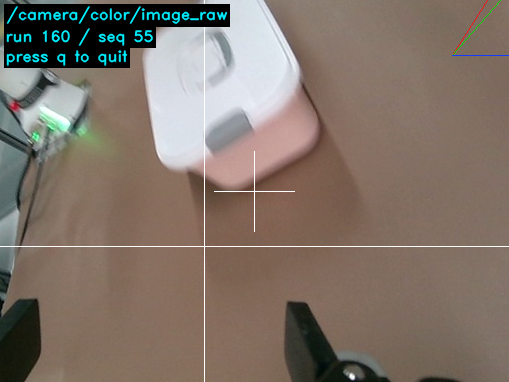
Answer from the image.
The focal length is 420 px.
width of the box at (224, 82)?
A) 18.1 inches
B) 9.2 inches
B

